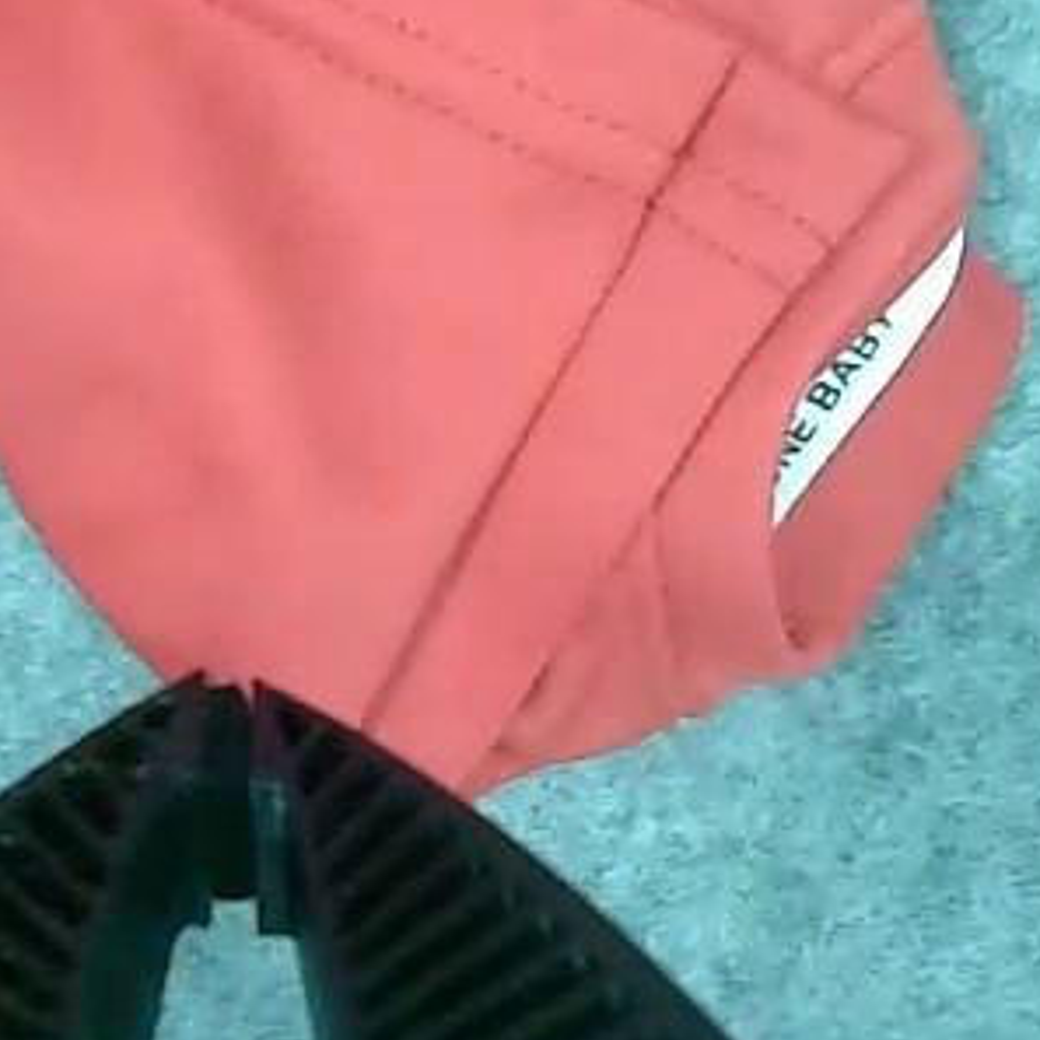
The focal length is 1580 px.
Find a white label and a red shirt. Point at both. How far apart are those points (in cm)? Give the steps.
White label: at (863, 372), depth ≈ 18.8 cm
Red shirt: at (341, 197), depth ≈ 18.2 cm
Gap in the image plane ≈ 6.5 cm
Depth gap = 18.8 - 18.2 = 0.6 cm
Straight-line distance = sqrt(gap in the image plane^2 + depth gap^2) = sqrt(6.5^2 + 0.6^2) = 6.5 cm
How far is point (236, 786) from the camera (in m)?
0.13
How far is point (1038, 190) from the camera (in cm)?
18.7
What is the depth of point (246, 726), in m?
0.13
